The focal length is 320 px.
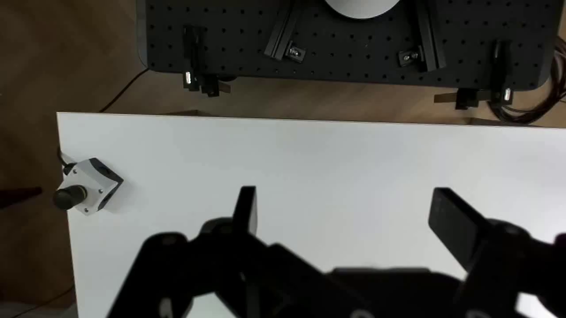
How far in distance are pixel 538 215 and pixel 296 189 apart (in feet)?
1.53

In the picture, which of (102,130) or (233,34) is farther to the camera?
(102,130)

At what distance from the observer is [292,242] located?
65.8cm

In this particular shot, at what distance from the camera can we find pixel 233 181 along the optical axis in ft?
2.08

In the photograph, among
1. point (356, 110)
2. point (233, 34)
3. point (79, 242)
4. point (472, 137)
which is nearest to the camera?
point (233, 34)

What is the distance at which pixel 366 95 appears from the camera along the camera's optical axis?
133.9 cm

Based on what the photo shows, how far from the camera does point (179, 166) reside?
2.074ft

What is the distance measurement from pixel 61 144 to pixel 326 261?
0.57m

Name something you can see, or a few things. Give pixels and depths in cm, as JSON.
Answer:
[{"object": "dark knob", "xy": [70, 197], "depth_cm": 54.8}]

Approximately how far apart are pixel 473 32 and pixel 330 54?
229 millimetres

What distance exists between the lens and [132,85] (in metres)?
1.38

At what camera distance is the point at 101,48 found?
137.7 centimetres

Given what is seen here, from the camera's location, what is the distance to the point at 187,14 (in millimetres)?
540

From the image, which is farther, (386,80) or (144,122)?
(144,122)

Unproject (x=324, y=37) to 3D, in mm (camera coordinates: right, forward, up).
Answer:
(65, 535, 203)

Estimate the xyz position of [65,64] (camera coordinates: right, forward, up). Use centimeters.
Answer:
(-94.4, 139.9, 41.4)

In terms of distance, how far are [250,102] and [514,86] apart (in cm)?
98.7

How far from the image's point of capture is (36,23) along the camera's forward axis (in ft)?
4.51
